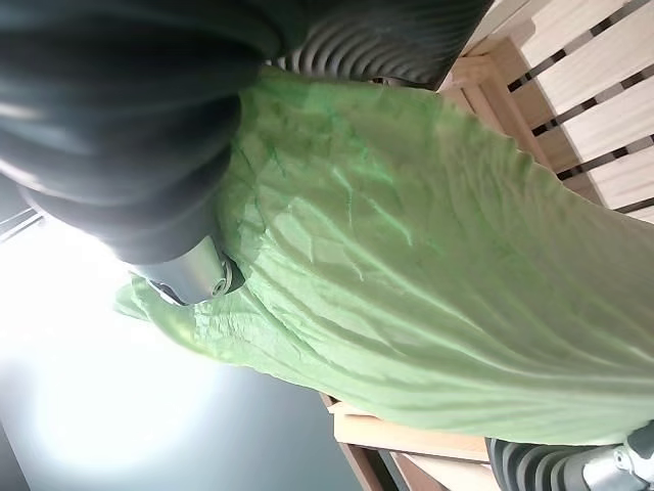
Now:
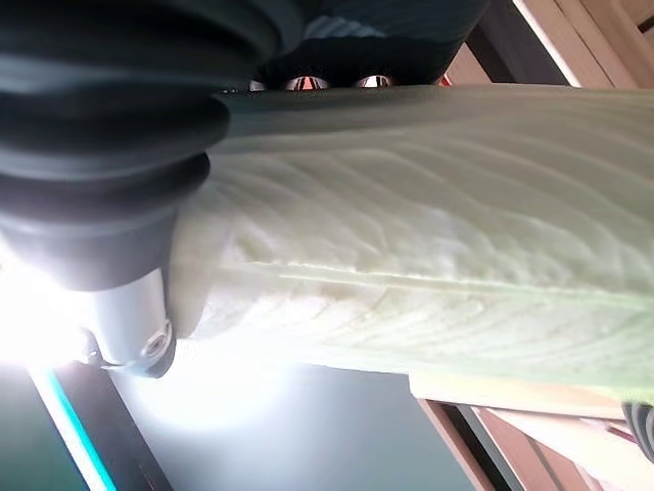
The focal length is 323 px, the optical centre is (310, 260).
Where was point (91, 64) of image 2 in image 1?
on the gripper
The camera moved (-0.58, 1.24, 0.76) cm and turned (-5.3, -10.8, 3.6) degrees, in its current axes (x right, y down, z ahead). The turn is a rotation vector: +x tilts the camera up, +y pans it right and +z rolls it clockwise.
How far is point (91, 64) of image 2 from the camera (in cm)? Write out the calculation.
Match in image 1: it moves with the camera, so can't triangulate
Estimated depth ≈ 4.4 cm
